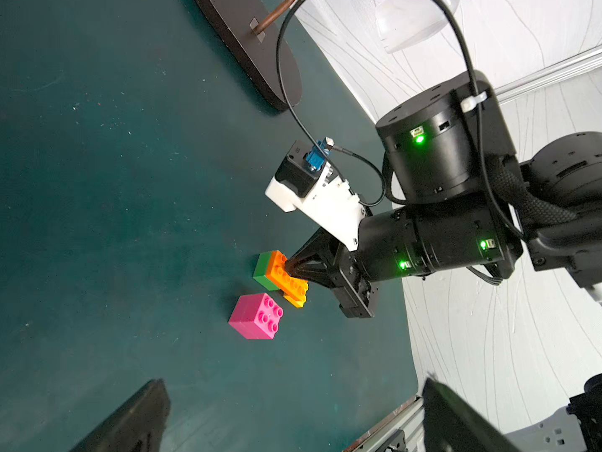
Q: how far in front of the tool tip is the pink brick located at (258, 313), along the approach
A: 0.144 metres
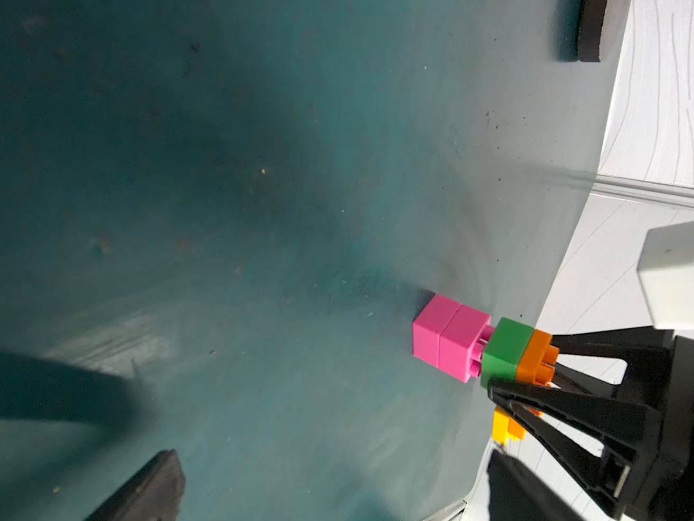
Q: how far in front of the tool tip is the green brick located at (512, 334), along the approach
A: 0.107 metres
